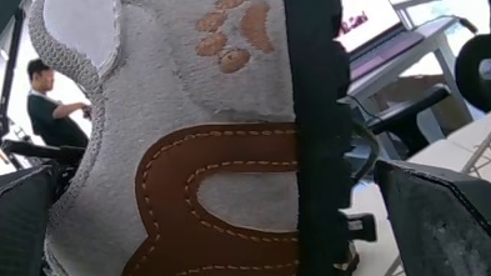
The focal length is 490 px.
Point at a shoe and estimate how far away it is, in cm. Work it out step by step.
Pixel: (200, 240)
Opposite edges: (71, 182), (345, 163)
Size in the image = √((345 - 71)² + (182 - 163)²) = 275 px
Real size ≈ 5.8 cm
Distance = focal length × real size / size in the image = 490 × 5.8 / 275 = 10.3 cm
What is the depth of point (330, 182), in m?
0.10
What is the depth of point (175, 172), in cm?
10.2
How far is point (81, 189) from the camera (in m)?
0.10
